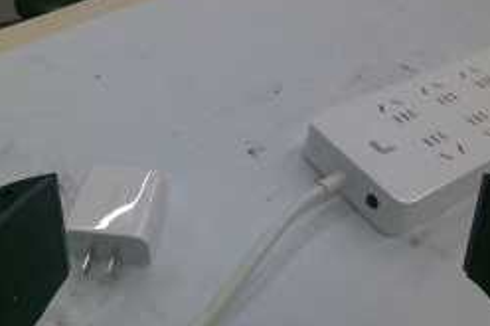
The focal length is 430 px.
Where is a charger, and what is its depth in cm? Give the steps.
Location: (119, 214)
Edge pixels: (111, 270), (121, 167)
Size in pixels = √((121 - 111)² + (270 - 167)²) = 103 px
Real size ≈ 5.8 cm
Distance from the camera = focal length × real size / size in pixels = 430 × 5.8 / 103 = 24.2 cm
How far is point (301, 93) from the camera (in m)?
0.35
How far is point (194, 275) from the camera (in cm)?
23.1
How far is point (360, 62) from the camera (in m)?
0.38
